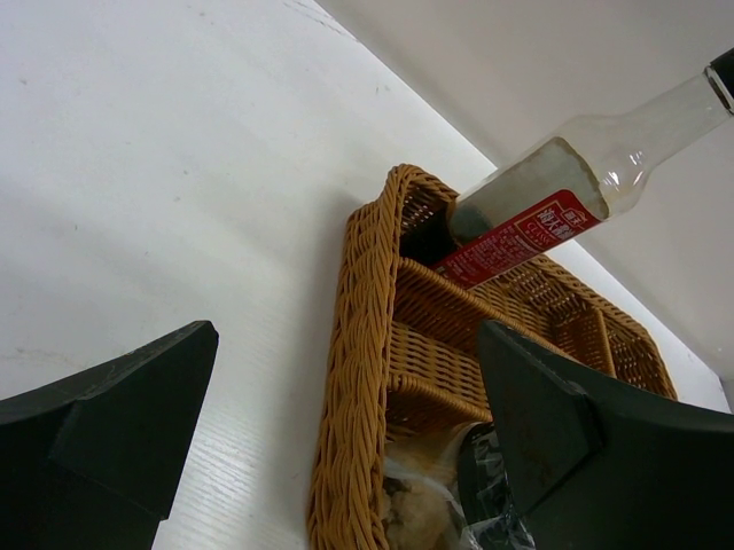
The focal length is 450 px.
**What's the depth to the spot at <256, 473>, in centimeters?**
Around 23.9 centimeters

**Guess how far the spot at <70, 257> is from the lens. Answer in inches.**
Around 9.1 inches

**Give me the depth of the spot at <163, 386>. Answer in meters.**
Around 0.113 meters

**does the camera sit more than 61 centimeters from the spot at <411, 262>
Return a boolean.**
False

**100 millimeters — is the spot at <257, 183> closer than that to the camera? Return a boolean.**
False

